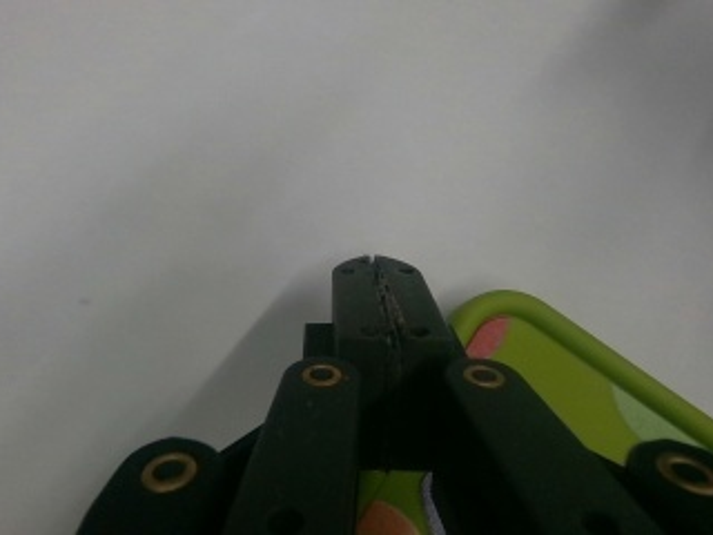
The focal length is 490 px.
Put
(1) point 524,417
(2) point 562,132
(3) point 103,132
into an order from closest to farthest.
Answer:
1. (1) point 524,417
2. (3) point 103,132
3. (2) point 562,132

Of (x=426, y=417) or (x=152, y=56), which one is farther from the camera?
(x=152, y=56)

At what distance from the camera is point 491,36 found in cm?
15.7

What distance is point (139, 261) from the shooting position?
0.112 meters

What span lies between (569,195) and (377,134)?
0.185ft

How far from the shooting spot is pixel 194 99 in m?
0.132

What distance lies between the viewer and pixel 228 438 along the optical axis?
0.333 feet

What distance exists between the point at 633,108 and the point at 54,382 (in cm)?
17.7

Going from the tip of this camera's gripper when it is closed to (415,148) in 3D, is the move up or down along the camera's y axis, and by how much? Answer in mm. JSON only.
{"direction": "up", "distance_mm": 41}

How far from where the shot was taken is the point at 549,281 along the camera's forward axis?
12.8 centimetres

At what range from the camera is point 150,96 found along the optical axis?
13.0 centimetres

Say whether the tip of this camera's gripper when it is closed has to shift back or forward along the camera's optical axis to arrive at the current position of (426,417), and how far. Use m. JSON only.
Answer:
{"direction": "back", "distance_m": 0.035}

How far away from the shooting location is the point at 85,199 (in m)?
0.116

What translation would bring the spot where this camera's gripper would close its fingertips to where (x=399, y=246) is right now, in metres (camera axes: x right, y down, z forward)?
(0.008, -0.013, 0.011)

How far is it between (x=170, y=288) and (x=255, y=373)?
0.093 ft

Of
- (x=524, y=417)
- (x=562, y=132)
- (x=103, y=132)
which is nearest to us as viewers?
(x=524, y=417)

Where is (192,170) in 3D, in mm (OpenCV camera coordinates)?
(-43, -25, 123)

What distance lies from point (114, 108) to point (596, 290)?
5.38 inches

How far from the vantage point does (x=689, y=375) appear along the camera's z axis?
0.124 metres

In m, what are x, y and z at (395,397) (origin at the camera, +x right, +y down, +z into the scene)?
(0.006, 0.021, 0.078)

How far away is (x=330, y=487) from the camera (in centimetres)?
5.0

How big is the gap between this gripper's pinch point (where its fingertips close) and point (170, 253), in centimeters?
4.9

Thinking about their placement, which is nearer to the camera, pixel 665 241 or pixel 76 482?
pixel 76 482

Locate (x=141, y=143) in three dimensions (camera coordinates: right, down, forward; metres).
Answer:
(-0.057, -0.033, 0.124)

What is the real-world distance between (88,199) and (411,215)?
82mm

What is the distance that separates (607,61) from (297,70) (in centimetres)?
10.1

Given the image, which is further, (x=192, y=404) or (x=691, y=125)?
(x=691, y=125)
